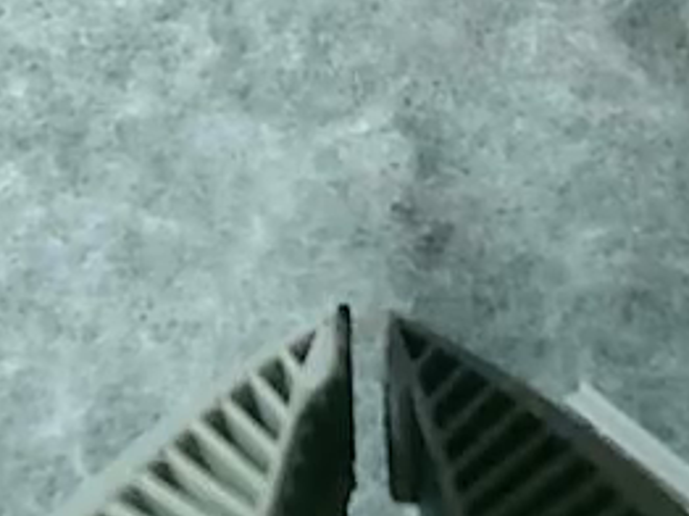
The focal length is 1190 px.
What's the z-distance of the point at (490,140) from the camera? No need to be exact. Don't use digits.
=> One hundred sixty-three millimetres.
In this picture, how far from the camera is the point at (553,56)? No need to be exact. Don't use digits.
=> One hundred sixty-one millimetres.
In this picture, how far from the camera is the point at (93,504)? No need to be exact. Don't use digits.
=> One hundred four millimetres.
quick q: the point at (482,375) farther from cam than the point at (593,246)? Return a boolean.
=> False
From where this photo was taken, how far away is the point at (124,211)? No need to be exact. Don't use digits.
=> One hundred sixty-eight millimetres.
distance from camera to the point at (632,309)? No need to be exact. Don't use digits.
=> One hundred sixty-three millimetres.
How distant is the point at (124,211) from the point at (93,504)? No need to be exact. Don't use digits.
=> Seventy millimetres.
